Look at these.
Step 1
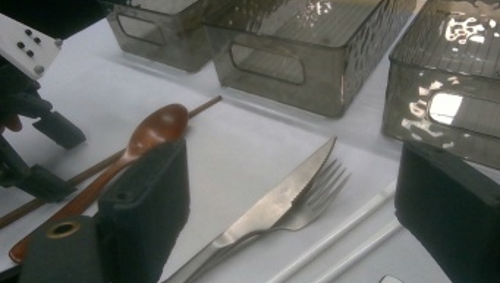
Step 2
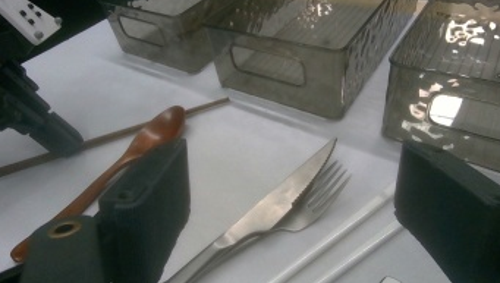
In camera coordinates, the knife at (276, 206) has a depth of 232 mm.
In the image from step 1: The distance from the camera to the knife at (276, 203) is 232 mm.
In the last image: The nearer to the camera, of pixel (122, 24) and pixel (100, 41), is pixel (122, 24).
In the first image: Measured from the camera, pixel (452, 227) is 74 mm away.
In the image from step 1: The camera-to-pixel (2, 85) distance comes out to 229 mm.
